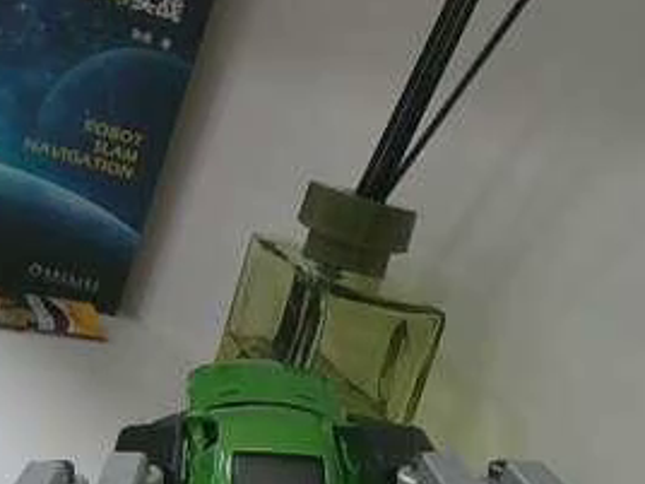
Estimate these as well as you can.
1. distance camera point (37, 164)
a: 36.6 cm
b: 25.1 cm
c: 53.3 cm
c: 53.3 cm
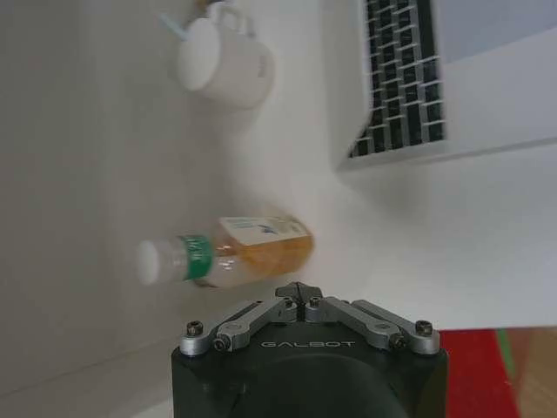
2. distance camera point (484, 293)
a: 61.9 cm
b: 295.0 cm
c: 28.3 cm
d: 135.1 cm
c: 28.3 cm
